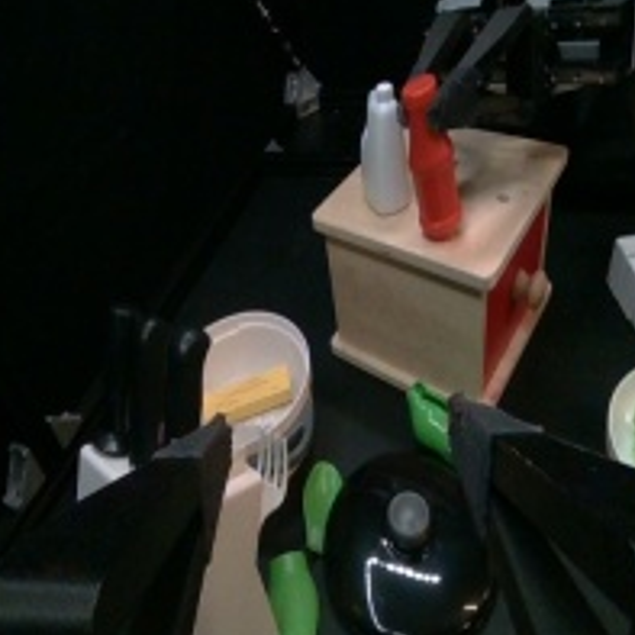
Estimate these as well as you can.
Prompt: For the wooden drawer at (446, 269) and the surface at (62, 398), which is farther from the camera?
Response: surface at (62, 398)

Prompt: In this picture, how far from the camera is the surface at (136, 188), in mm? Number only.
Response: 481

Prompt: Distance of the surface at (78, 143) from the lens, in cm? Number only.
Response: 41.5

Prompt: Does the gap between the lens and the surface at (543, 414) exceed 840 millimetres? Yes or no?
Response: No

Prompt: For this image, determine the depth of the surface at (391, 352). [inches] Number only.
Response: 16.2

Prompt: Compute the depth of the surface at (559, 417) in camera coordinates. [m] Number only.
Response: 0.380

